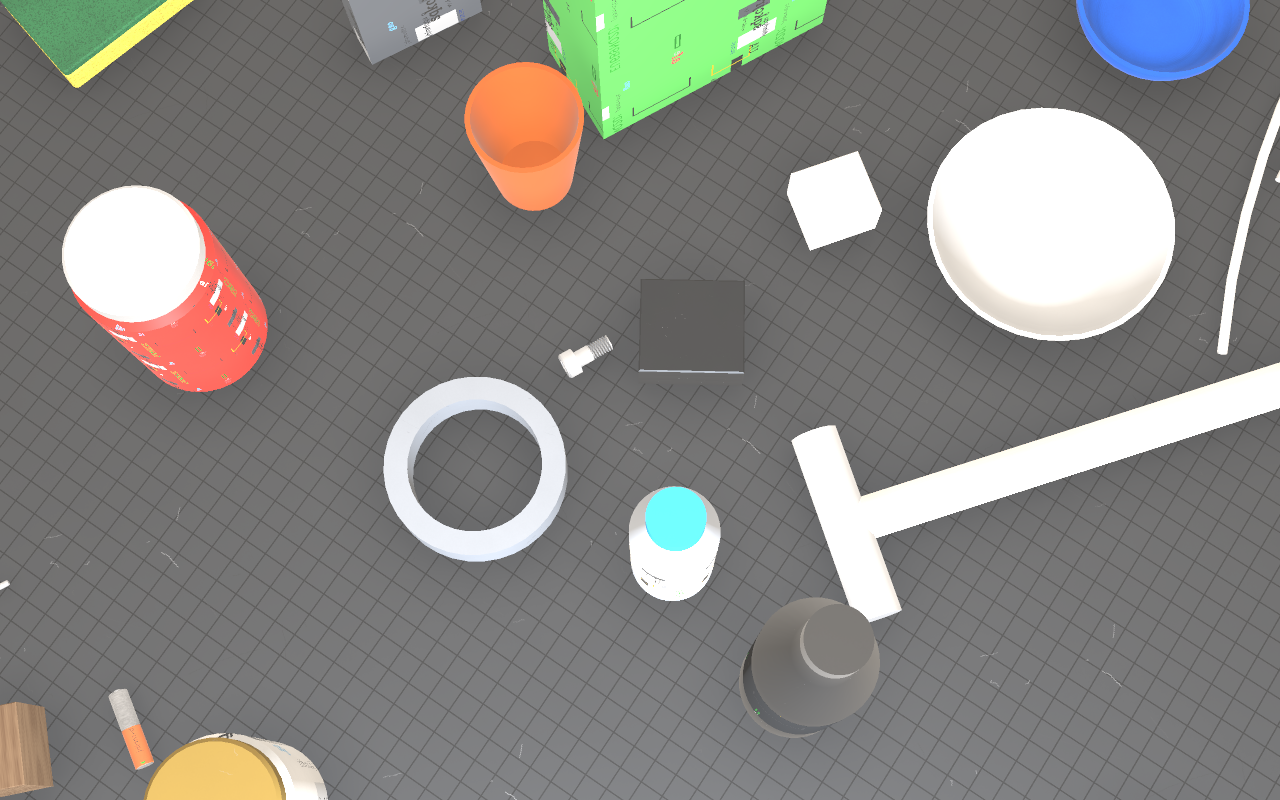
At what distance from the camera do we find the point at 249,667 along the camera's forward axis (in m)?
0.923

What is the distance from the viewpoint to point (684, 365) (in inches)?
36.83

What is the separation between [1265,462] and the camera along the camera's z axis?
3.114ft

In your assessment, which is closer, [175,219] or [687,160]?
[175,219]

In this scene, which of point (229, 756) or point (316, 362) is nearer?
point (229, 756)

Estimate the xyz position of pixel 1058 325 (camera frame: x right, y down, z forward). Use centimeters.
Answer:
(24.2, -4.3, 95.1)

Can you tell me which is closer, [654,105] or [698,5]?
[698,5]

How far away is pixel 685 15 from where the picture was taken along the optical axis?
0.903 meters

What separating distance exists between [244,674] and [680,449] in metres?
0.277

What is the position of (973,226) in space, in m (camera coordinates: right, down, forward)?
(0.199, -0.103, 0.981)

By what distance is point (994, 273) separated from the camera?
0.974 metres

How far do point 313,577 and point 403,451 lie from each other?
89 millimetres

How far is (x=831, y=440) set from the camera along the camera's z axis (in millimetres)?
928

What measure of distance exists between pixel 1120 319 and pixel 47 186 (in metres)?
0.639

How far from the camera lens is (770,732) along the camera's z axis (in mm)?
912

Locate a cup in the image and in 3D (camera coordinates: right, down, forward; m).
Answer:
(527,132), at (-0.067, -0.160, 0.987)

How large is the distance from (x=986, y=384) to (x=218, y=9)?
52.3 centimetres

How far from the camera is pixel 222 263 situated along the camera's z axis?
34.05 inches
